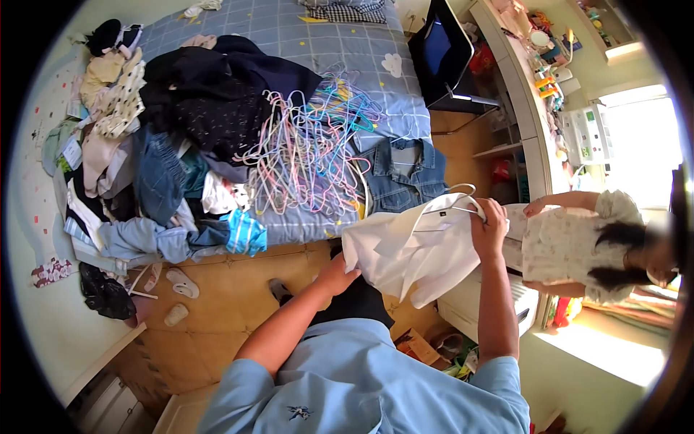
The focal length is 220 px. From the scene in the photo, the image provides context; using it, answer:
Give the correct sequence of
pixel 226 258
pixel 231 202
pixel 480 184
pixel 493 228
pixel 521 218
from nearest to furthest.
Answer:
pixel 493 228 < pixel 231 202 < pixel 521 218 < pixel 226 258 < pixel 480 184

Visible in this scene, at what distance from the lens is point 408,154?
0.911 meters

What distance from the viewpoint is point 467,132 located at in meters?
1.520

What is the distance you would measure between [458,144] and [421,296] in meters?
1.302

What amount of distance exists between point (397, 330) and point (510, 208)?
1.167 m

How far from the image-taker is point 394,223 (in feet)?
1.332

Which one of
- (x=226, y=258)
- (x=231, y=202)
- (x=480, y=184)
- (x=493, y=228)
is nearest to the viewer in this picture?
(x=493, y=228)

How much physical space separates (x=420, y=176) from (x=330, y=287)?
0.671 meters

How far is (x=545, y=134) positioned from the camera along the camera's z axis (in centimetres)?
79.4

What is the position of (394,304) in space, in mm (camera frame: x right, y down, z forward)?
(333, 601, 1452)

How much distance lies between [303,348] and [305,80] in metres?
0.935

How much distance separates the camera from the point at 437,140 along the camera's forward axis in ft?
5.178

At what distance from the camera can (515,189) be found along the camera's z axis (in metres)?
1.505

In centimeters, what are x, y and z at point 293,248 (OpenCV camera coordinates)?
(-31.8, 17.4, 128.4)

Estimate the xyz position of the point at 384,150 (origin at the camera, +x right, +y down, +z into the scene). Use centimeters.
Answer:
(15.3, -27.8, 86.3)

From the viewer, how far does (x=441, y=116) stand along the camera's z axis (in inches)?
56.68

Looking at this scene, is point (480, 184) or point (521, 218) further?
point (480, 184)

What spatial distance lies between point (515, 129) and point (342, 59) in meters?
1.505

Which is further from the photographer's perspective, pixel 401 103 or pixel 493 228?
pixel 401 103

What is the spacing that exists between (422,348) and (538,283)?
0.862 m

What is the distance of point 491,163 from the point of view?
5.137ft

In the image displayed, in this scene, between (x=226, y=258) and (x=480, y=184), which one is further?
(x=480, y=184)

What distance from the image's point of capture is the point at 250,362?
27.8 cm
